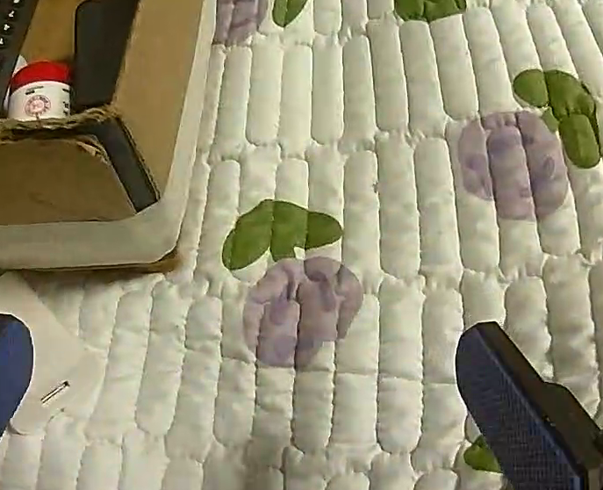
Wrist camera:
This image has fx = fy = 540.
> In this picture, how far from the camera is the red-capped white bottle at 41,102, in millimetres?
Maybe 194 millimetres.
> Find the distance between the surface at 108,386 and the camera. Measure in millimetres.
Depth: 184 millimetres.
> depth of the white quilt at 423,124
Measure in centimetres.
21 centimetres or so.
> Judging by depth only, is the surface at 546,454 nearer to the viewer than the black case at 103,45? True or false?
true
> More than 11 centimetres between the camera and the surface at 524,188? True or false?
true
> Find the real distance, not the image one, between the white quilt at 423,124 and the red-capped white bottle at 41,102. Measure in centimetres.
15 centimetres
